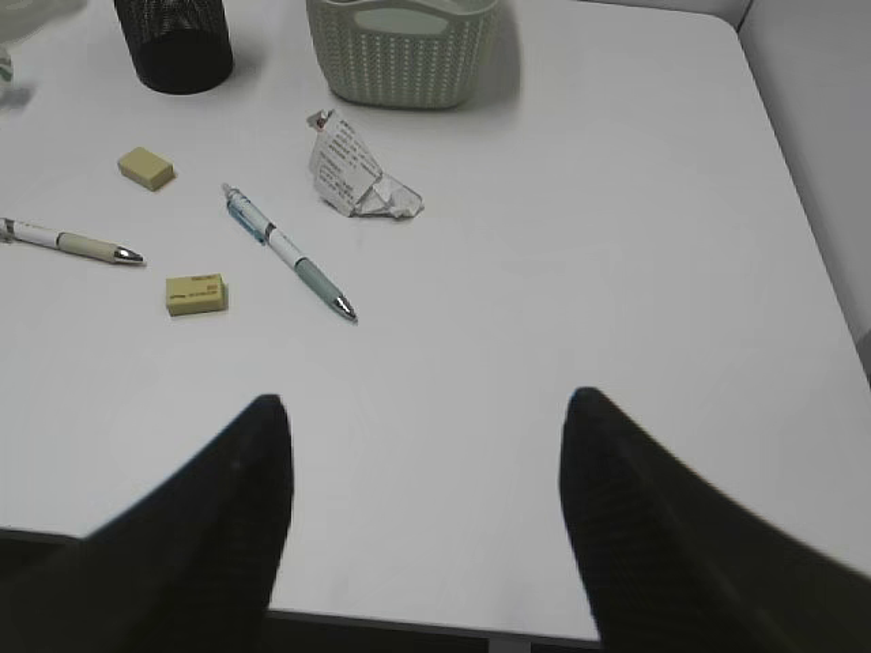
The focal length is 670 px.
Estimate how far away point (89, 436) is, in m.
0.352
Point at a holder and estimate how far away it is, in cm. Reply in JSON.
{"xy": [174, 40], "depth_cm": 50.0}
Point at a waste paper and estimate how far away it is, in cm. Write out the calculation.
Position in the image: (355, 177)
Endpoints: (325, 203), (373, 156)
Size in pixels = sqrt((373 - 325)**2 + (203 - 156)**2) = 67 px
Real size ~ 4.6 cm
Distance from the camera = focal length * real size / size in pixels = 670 * 4.6 / 67 = 46.0 cm
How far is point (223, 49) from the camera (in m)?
0.529
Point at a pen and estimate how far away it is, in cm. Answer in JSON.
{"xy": [289, 252], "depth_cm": 42.7}
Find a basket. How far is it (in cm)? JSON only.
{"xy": [403, 48], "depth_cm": 48.2}
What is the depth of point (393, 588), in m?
0.316
